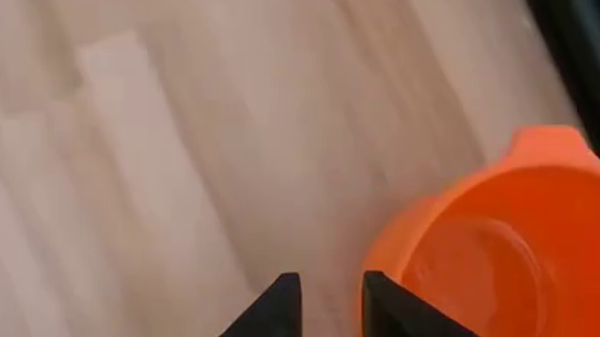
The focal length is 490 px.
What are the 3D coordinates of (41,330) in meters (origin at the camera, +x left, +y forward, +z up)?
(0.082, 0.149, -0.051)

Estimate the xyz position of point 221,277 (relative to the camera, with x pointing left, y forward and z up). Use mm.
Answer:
(26, 158, -36)

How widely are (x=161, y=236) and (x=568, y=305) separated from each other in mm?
135

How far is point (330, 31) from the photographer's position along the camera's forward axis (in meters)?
0.17

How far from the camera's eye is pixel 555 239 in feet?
0.52

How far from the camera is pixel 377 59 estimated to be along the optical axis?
0.578ft

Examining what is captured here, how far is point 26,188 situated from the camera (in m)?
0.15

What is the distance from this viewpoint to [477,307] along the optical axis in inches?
6.51

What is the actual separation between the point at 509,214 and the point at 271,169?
8.2 cm

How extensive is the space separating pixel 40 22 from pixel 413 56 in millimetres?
127

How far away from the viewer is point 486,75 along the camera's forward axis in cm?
18.0

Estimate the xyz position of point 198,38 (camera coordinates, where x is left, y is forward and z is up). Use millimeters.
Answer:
(35, 169, 44)

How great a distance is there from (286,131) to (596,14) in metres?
0.12

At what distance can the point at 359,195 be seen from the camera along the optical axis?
16.8 centimetres

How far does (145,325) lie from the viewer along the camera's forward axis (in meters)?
0.15

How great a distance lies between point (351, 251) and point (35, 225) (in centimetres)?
10.3

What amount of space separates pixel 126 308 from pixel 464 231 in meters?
0.12

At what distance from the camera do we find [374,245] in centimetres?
16.6
